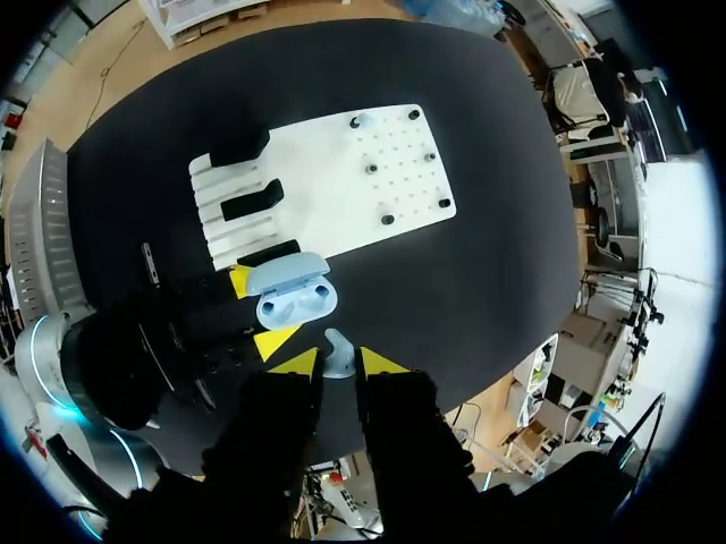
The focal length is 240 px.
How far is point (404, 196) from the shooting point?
26.7 centimetres

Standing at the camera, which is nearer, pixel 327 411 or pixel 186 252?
pixel 186 252

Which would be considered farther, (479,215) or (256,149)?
(479,215)

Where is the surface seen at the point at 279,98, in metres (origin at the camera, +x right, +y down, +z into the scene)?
(-0.082, -0.200, 0.229)

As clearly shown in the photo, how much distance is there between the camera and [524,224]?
0.32m

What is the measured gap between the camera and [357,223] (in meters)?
0.26

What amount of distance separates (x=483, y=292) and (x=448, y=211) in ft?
0.45

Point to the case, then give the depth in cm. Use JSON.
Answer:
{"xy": [292, 295], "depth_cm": 13.7}

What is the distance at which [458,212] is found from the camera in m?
0.29

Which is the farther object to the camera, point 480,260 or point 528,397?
point 528,397

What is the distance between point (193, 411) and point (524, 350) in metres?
0.59

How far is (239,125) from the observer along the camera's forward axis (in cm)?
22.5

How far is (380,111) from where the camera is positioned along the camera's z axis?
248mm

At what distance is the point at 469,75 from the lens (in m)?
0.27

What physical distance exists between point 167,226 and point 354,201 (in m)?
0.22

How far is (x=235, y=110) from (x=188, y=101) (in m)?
0.08

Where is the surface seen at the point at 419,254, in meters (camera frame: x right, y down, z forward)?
(0.086, -0.012, 0.285)

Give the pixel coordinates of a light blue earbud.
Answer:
(337, 351)

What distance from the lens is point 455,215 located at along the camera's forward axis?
0.29 meters
